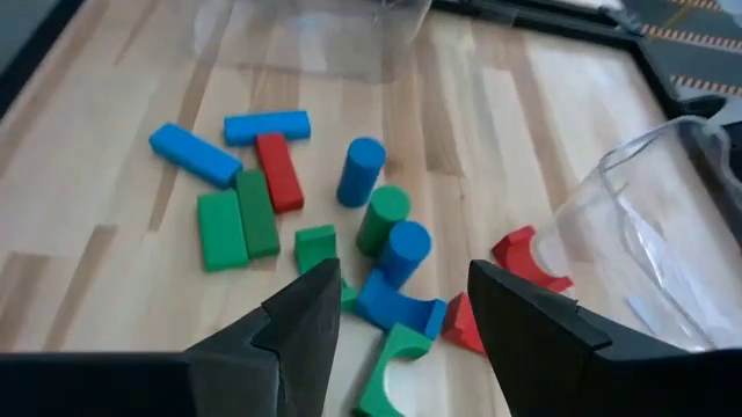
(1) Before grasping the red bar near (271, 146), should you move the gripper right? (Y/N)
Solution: N.
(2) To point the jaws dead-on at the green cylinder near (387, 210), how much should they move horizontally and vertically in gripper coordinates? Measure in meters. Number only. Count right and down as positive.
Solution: (-0.006, 0.038)
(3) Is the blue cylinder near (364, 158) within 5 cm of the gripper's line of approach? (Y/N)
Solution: Y.
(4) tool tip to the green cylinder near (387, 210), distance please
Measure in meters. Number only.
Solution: 0.158
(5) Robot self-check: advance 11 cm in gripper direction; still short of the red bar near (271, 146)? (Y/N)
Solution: Y.
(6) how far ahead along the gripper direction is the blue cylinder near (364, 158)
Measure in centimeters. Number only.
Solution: 18.5
